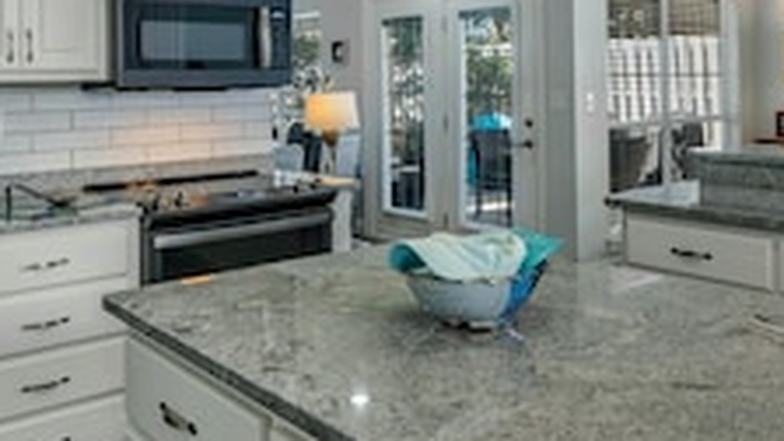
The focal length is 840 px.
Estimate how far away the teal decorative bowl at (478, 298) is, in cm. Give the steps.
Edges: (406, 286), (533, 291)
Real size ≈ 20.8 cm
Size in pixels = √((533 - 406)² + (291 - 286)²) = 127 px
Distance = focal length · real size / size in pixels = 840 · 20.8 / 127 = 137.6 cm
